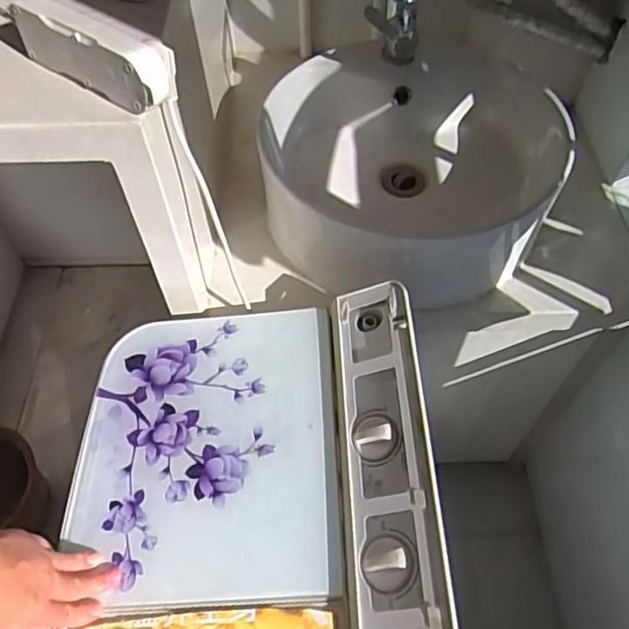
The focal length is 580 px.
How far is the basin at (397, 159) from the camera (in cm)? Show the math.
Endpoints: (258, 155), (575, 155)
True span ≈ 42.3 cm
Span in pixels = 575 − 258 = 317 px
Depth = focal length × true span ÷ span in pixels = 580 × 42.3 ÷ 317 = 77.4 cm
